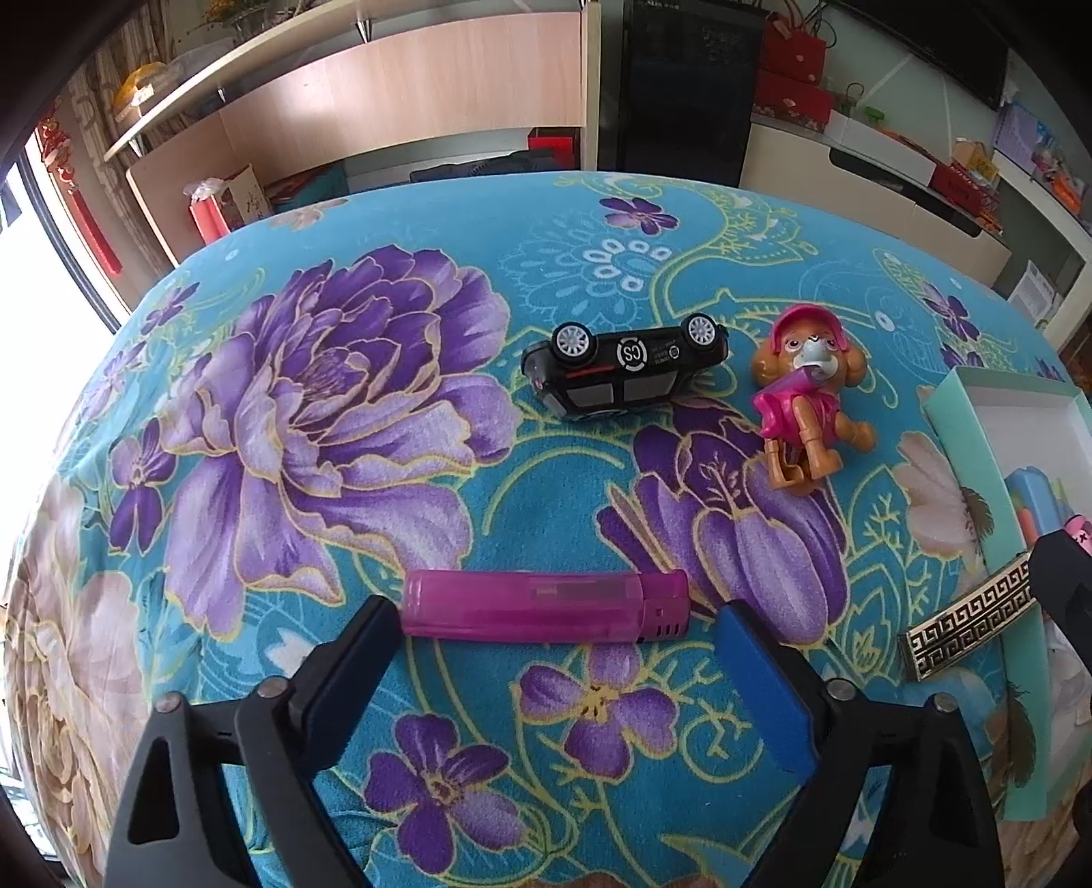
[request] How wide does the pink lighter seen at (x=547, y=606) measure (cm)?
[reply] Something like 2.0 cm.
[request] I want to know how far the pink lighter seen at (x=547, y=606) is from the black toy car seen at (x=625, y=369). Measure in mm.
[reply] The distance is about 74 mm.
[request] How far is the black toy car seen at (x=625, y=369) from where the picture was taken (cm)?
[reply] Estimated at 12.5 cm.
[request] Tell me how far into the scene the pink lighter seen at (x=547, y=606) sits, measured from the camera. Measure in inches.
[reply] Approximately 4.3 in.
